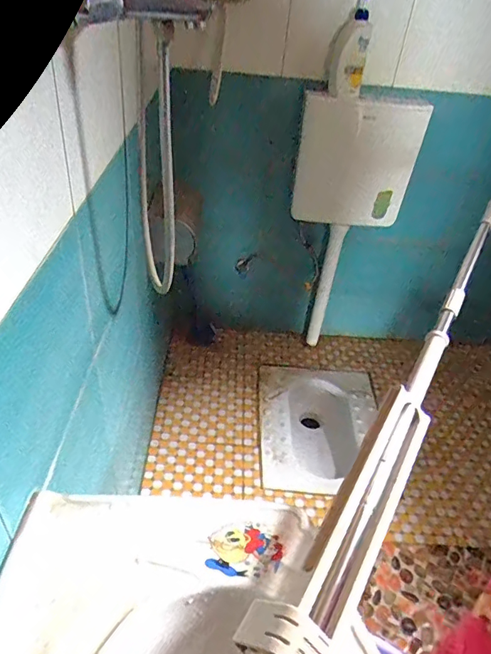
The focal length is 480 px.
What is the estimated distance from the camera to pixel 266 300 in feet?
6.73

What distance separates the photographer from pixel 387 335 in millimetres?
2165

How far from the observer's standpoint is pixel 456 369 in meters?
1.87

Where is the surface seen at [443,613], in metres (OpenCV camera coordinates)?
(0.489, 0.709, 1.175)

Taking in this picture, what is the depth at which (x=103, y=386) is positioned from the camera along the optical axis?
140.5 cm

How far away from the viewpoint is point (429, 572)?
4.137 feet

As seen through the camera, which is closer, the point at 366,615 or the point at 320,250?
the point at 366,615

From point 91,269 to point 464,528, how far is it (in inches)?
50.52

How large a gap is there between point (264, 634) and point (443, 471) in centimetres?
138.2

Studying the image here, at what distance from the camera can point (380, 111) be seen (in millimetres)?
1535

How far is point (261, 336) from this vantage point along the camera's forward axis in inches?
78.56

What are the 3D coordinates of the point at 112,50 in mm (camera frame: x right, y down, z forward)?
(-215, -447, 773)

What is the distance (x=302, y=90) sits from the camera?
4.714ft

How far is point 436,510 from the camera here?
1.43 m

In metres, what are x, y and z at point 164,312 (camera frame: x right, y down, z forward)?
(-0.309, -0.053, 1.806)

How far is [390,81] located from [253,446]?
118.2 centimetres

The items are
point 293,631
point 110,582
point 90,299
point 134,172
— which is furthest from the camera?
point 134,172

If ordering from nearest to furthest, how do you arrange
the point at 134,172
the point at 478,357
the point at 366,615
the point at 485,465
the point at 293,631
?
the point at 293,631 → the point at 134,172 → the point at 366,615 → the point at 485,465 → the point at 478,357

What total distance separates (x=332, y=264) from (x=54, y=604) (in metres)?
1.57

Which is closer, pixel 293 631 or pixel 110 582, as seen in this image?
pixel 293 631

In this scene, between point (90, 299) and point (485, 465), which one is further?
point (485, 465)

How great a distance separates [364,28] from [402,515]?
1398 mm

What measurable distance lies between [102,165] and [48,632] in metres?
0.63
